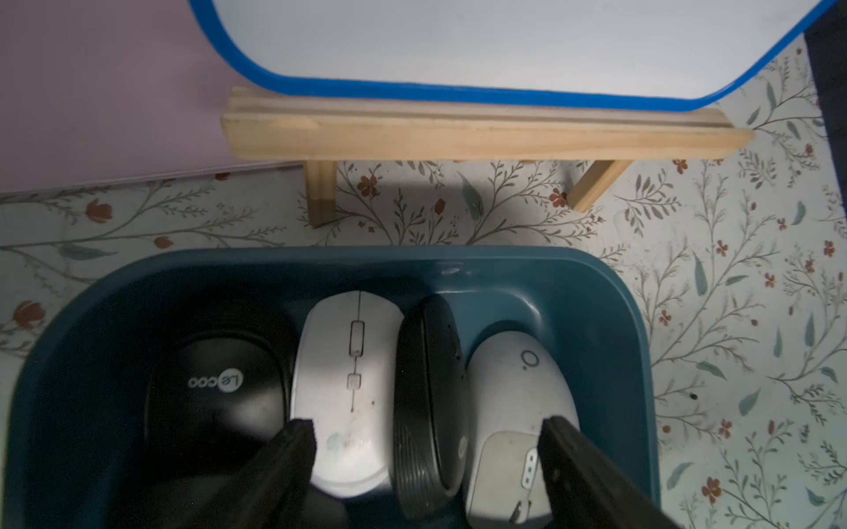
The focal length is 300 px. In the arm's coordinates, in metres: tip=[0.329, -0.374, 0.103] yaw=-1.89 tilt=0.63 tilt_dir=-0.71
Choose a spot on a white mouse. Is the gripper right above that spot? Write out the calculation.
White mouse: at (342, 386)
Spot straight below the gripper: (398, 392)
Error right in the picture ~ -0.025 m
Error up in the picture ~ 0.001 m
Picture right, in the arm's axes = (cos(yaw), sin(yaw)) = (cos(-1.89), sin(-1.89)) = (-0.314, -0.949)
Picture up, in the arm's axes = (-sin(yaw), cos(yaw)) = (0.949, -0.314)
Move = error right * picture right + error up * picture up = -0.025 * (-0.314, -0.949) + 0.001 * (0.949, -0.314) = (0.009, 0.023) m
New position = tip + move = (0.329, -0.374) + (0.009, 0.023) = (0.338, -0.351) m
Distance to move = sqrt(0.009**2 + 0.023**2) = 0.025 m
Lined up (within 0.02 m)? 0.025 >= 0.02, so no
